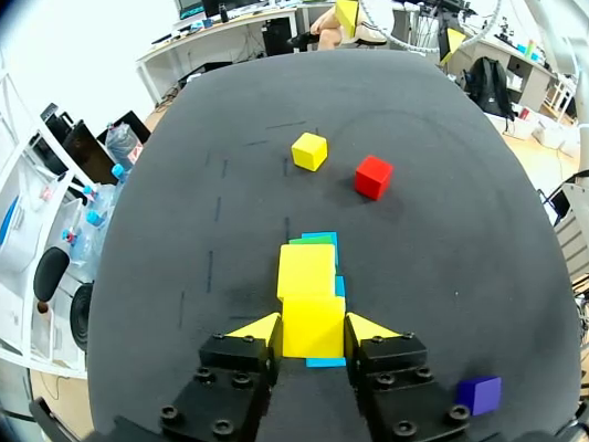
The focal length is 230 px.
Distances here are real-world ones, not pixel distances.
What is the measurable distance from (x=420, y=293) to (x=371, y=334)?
0.442 ft

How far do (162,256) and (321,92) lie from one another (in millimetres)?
370

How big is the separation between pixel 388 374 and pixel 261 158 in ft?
0.947

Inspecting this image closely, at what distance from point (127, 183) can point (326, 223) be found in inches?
14.16

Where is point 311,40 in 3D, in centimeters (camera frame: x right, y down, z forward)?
(10.8, -158.3, 158.3)

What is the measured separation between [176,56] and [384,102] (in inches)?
130.65

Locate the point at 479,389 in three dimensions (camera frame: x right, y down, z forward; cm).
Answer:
(14.4, 13.5, 10.2)

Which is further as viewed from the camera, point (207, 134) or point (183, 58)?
point (183, 58)

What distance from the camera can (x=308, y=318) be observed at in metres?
0.105

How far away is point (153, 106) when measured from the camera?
221.0cm

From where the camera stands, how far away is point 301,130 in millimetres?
323

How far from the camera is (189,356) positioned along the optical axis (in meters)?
0.185

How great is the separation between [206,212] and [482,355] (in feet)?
1.120

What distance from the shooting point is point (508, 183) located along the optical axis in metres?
0.225

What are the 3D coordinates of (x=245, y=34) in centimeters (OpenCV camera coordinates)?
(-65.8, -231.8, 217.0)

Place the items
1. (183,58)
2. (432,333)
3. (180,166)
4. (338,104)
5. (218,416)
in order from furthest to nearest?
(183,58) > (338,104) > (180,166) > (432,333) > (218,416)

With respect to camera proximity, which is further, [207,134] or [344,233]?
[207,134]

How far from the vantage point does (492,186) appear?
0.750 feet

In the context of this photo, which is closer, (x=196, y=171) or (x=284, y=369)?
(x=284, y=369)

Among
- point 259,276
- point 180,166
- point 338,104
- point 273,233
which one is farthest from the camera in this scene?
point 338,104

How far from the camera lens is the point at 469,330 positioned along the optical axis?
154 millimetres

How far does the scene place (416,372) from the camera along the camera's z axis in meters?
0.056

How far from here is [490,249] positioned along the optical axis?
7.43 inches
